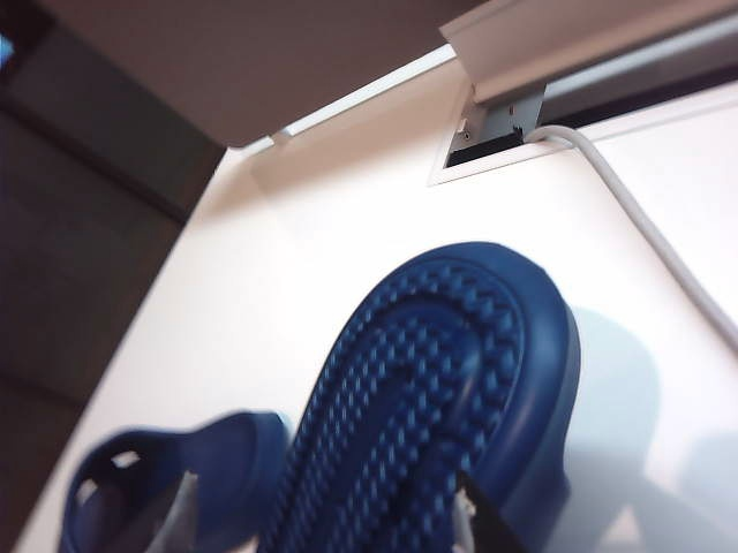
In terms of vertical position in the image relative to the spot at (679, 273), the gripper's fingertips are further down.
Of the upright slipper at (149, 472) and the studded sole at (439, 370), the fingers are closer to the studded sole.
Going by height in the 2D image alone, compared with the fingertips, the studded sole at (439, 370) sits higher.
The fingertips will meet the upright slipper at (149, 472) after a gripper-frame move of 17.8 cm left, 27.7 cm down and 21.3 cm forward.
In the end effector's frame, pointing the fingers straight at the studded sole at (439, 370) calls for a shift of 2.7 cm right and 2.6 cm down.
